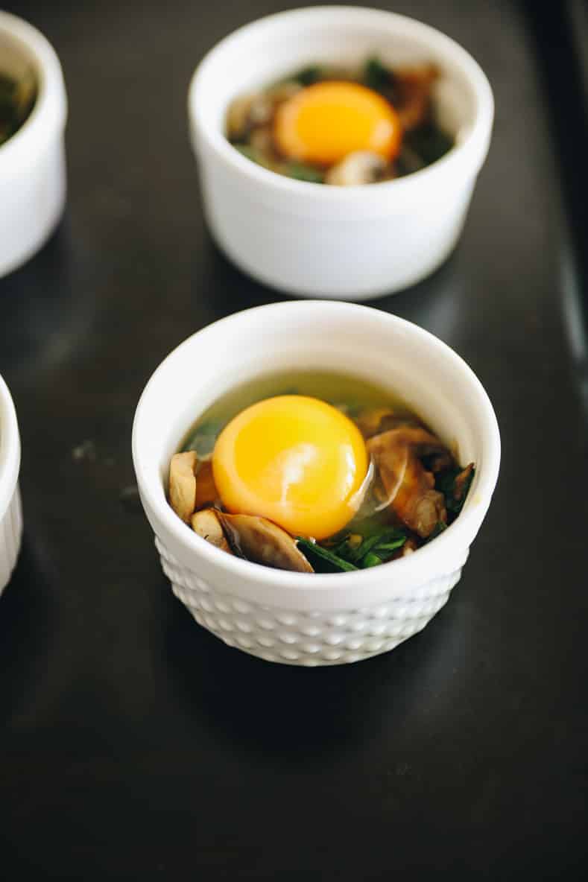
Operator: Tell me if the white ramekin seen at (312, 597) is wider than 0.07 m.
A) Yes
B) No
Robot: A
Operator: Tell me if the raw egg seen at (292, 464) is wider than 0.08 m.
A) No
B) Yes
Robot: A
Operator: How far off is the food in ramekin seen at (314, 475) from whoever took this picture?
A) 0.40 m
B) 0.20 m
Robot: A
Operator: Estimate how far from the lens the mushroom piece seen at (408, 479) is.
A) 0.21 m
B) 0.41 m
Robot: B
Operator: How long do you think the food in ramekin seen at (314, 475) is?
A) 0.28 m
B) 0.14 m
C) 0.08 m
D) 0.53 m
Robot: C
